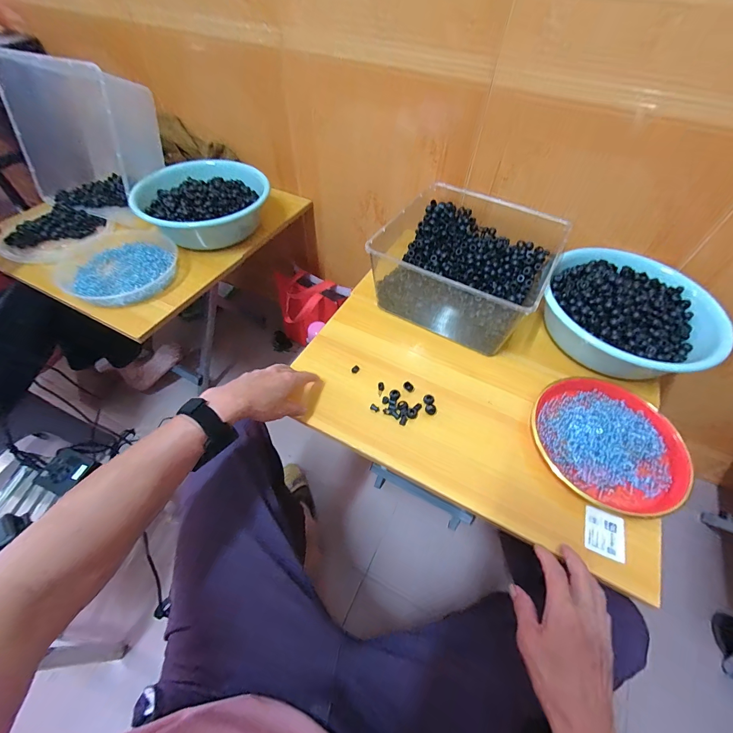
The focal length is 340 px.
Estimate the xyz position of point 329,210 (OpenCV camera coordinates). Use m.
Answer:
(-0.097, -0.413, 0.906)

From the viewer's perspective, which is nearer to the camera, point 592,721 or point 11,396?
point 592,721

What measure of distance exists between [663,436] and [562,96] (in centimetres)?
55.4

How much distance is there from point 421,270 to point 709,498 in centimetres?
98.3

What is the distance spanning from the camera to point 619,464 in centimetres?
49.2

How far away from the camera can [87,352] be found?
0.945 m

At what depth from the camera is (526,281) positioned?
26.66 inches

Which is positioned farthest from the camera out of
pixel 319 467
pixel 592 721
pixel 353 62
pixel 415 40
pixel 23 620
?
pixel 319 467

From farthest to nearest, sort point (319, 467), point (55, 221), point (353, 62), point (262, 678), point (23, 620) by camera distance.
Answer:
1. point (319, 467)
2. point (55, 221)
3. point (353, 62)
4. point (262, 678)
5. point (23, 620)

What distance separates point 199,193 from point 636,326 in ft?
2.925

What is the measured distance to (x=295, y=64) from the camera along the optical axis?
686 mm

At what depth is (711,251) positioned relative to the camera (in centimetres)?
60.0

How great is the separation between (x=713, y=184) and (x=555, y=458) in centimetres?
50.0

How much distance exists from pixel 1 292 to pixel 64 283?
0.485 ft

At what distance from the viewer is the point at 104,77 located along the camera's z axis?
1.971 feet

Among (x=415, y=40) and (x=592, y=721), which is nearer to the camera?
(x=592, y=721)

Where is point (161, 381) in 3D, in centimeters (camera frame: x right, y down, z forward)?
(-61.5, 4.5, 103.1)

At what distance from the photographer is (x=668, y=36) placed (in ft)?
1.505

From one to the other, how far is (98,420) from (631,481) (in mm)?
1117

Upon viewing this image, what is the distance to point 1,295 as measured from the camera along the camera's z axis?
0.677m

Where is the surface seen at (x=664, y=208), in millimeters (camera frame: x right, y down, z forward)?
(514, -272, 592)

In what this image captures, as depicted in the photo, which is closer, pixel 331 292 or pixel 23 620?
pixel 23 620

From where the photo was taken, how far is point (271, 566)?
45.6cm
